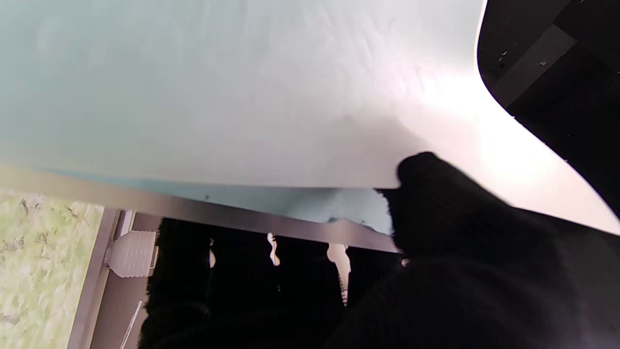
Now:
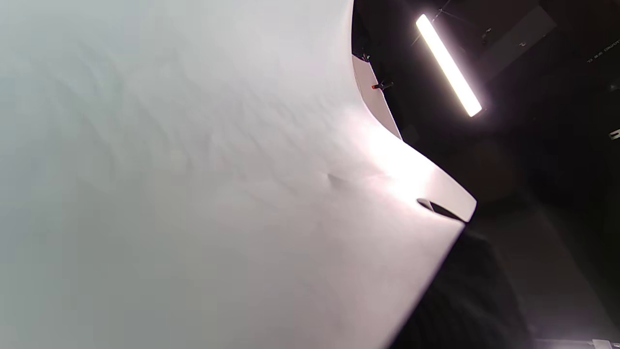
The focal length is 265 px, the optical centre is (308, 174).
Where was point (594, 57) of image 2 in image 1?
out of view
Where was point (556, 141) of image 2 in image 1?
[599, 157]
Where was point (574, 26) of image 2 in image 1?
[596, 41]
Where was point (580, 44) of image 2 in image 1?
[606, 57]
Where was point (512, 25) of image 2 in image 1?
[529, 46]
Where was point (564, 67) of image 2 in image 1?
[593, 80]
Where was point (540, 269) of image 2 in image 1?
[608, 301]
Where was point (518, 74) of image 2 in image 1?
[544, 92]
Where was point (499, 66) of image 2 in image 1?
[522, 86]
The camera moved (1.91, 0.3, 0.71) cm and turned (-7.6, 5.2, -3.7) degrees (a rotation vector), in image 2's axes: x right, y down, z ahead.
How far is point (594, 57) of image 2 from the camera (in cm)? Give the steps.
Match in image 1: out of view, so can't triangulate
Depth by eye: about 161.1 cm
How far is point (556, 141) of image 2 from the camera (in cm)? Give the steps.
Match in image 1: (599, 157)
Lens distortion: too large to triangulate
Depth by eye: about 177.7 cm
